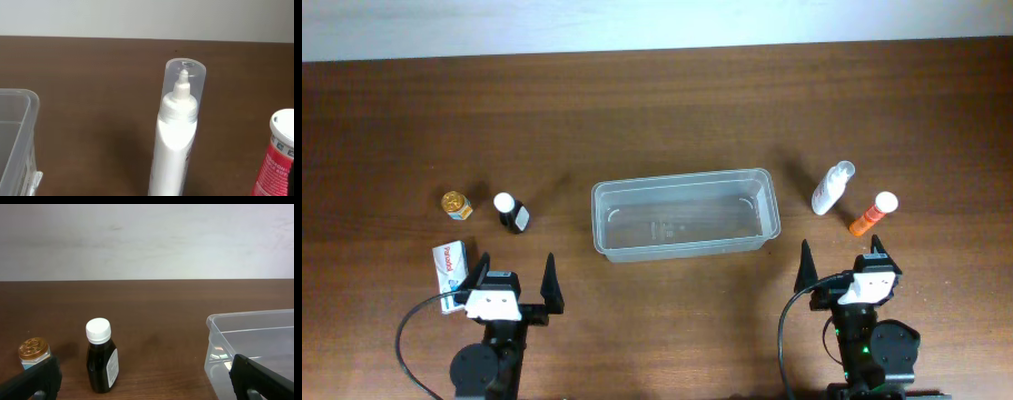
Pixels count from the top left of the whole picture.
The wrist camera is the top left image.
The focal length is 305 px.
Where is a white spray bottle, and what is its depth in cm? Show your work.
Position in the image: (176, 138)
Edge pixels: (155, 135), (192, 141)
Apparent size = √((192 - 155)² + (141 - 135)²) = 37 px
Physical size ≈ 2.8 cm
Distance = focal length · physical size / apparent size = 305 · 2.8 / 37 = 23.1 cm
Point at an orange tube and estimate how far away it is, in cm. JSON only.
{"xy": [285, 176], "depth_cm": 8.7}
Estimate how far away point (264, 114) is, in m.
0.413
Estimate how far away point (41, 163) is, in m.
0.327
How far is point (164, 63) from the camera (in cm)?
53.6
